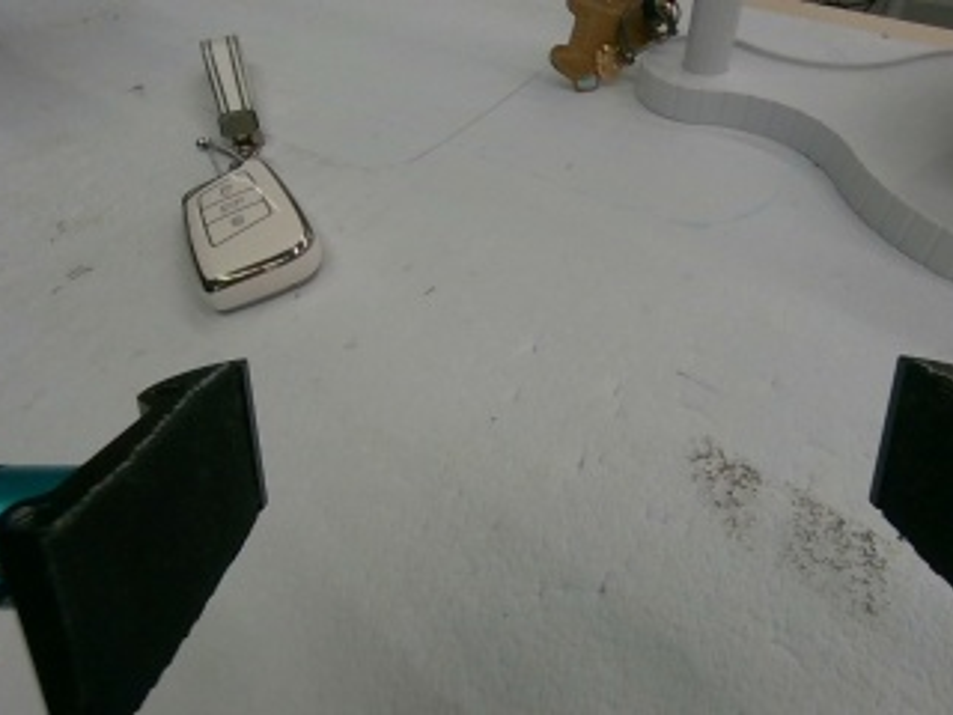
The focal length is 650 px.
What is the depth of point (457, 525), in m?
0.159
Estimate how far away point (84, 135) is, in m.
0.294
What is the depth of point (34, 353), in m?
0.203
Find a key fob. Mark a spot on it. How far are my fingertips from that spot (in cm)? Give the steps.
Where the fingertips would meet: at (547, 394), depth ~ 11.2 cm
Key fob: at (254, 245), depth ~ 20.9 cm
Ahead = object depth - fingertip depth = 20.9 - 11.2 = 9.7 cm
Right of the fingertips ~ -8.7 cm
Down from the fingertips ~ -4.2 cm
Distance = sqrt(ahead**2 + right**2 + down**2) = sqrt(9.7**2 + (-8.7)**2 + (-4.2)**2) = 13.7 cm
